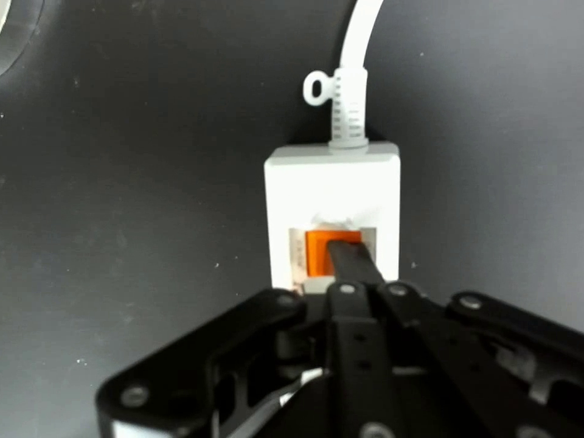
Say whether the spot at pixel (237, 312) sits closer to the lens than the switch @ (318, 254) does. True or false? true
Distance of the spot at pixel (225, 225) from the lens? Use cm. 22 centimetres
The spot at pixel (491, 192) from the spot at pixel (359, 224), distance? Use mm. 63 millimetres
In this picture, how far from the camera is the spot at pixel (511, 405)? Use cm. 8 centimetres
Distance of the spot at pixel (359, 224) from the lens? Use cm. 17 centimetres
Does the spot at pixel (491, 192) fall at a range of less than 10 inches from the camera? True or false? true
